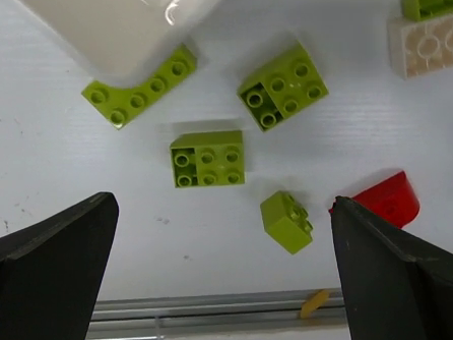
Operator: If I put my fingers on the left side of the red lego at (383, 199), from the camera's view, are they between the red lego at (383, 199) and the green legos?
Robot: yes
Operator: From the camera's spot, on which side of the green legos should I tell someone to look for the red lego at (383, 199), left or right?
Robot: right
